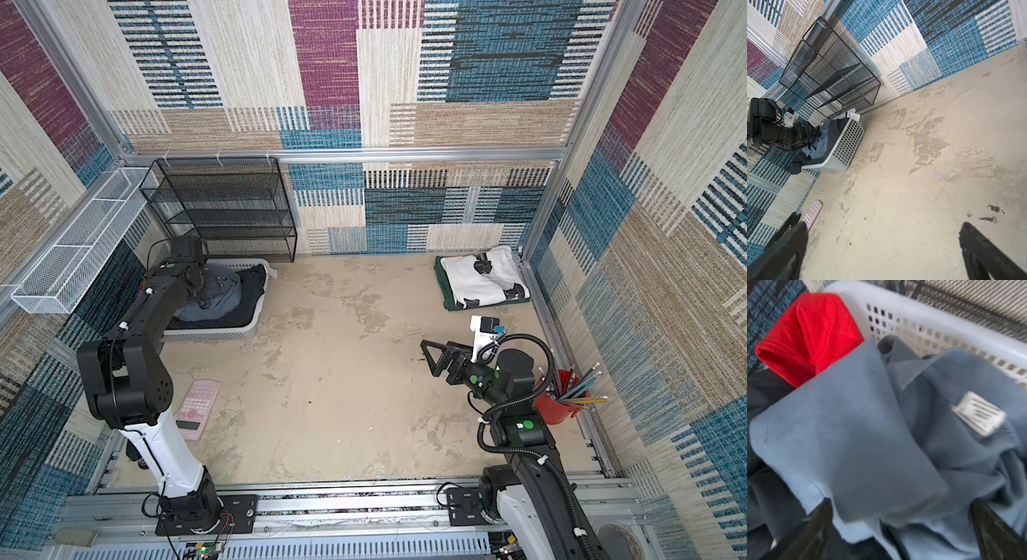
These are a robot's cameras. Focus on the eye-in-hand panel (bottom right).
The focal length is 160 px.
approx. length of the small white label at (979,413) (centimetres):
3
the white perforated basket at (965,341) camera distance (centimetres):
16
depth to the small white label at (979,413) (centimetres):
9
